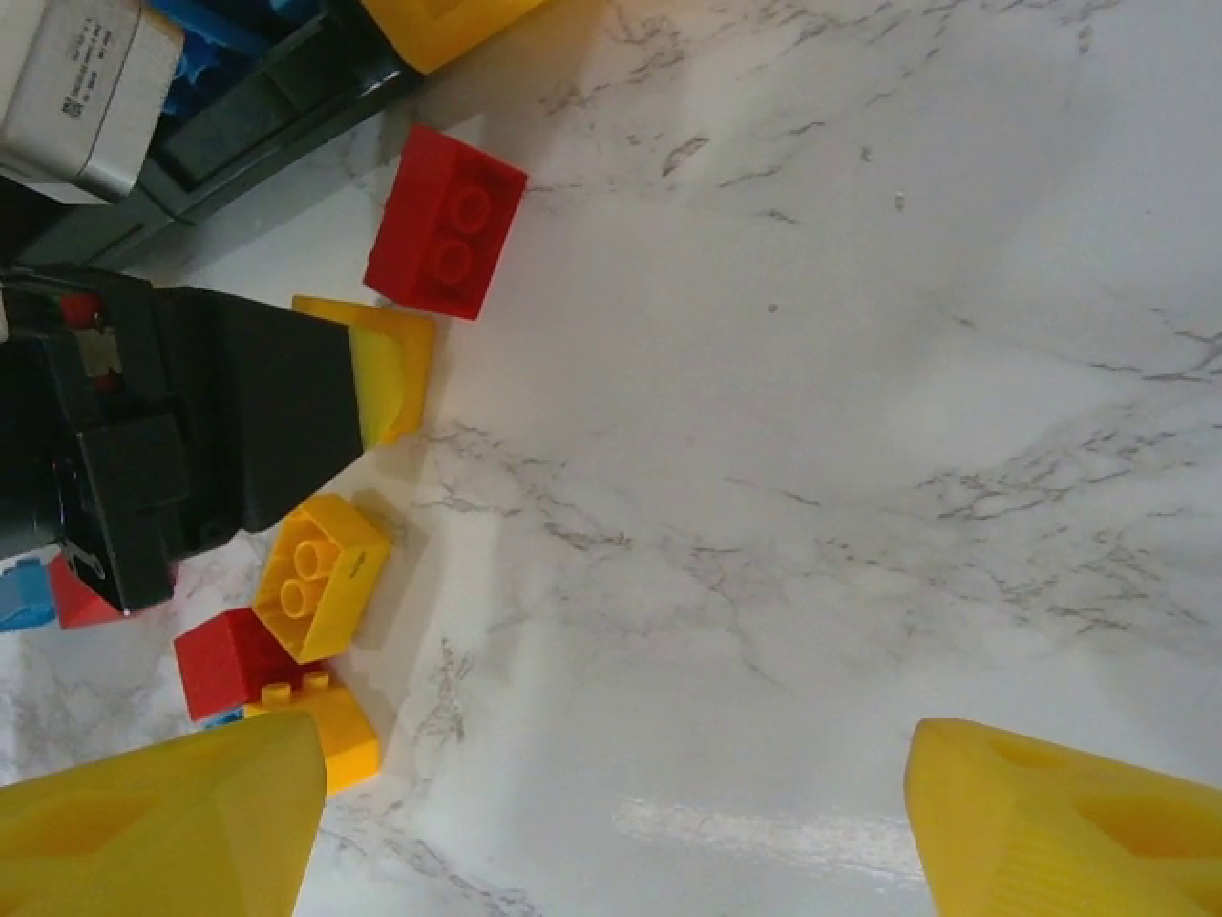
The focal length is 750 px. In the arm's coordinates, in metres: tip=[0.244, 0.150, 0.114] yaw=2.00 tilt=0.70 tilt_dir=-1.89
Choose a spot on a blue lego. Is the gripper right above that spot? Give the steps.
Blue lego: pixel (23, 577)
Going straight down, the gripper lands at: (844, 624)
Gap right in the image ~ -0.370 m
Gap up in the image ~ -0.010 m, after correcting for the viewing angle (in raw pixels, the point is above the landing spot)
Image right, in the arm's axes = (cos(yaw), sin(yaw)) = (cos(2.00), sin(2.00)) = (-0.416, 0.909)
Image up, in the arm's axes = (-sin(yaw), cos(yaw)) = (-0.909, -0.416)
Move = gap right * image right + gap up * image up = -0.370 * (-0.416, 0.909) + (-0.010) * (-0.909, -0.416) = (0.163, -0.332) m
Goal = tip + move = (0.244, 0.150) + (0.163, -0.332) = (0.407, -0.182) m
Length of the move = sqrt(0.163**2 + (-0.332)**2) = 0.370 m
Lined up (within 0.02 m)? 0.370 >= 0.02, so no
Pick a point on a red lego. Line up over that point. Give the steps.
Red lego: pixel (451, 205)
Going straight down, the gripper lands at: (844, 624)
Gap right in the image ~ -0.100 m
Gap up in the image ~ 0.113 m
Image right, in the arm's axes = (cos(yaw), sin(yaw)) = (cos(2.00), sin(2.00)) = (-0.416, 0.909)
Image up, in the arm's axes = (-sin(yaw), cos(yaw)) = (-0.909, -0.416)
Move = gap right * image right + gap up * image up = -0.100 * (-0.416, 0.909) + 0.113 * (-0.909, -0.416) = (-0.061, -0.138) m
Goal = tip + move = (0.244, 0.150) + (-0.061, -0.138) = (0.183, 0.012) m
Length of the move = sqrt((-0.061)**2 + (-0.138)**2) = 0.151 m
Already lined up (within 0.02 m)? 0.151 >= 0.02, so no
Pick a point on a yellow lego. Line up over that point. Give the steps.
Yellow lego: pixel (329, 554)
Going straight down, the gripper lands at: (844, 624)
Gap right in the image ~ -0.164 m
Gap up in the image ~ 0.010 m
Image right, in the arm's axes = (cos(yaw), sin(yaw)) = (cos(2.00), sin(2.00)) = (-0.416, 0.909)
Image up, in the arm's axes = (-sin(yaw), cos(yaw)) = (-0.909, -0.416)
Move = gap right * image right + gap up * image up = -0.164 * (-0.416, 0.909) + 0.010 * (-0.909, -0.416) = (0.059, -0.153) m
Goal = tip + move = (0.244, 0.150) + (0.059, -0.153) = (0.303, -0.003) m
Length of the move = sqrt(0.059**2 + (-0.153)**2) = 0.164 m
Already lined up (within 0.02 m)? 0.164 >= 0.02, so no
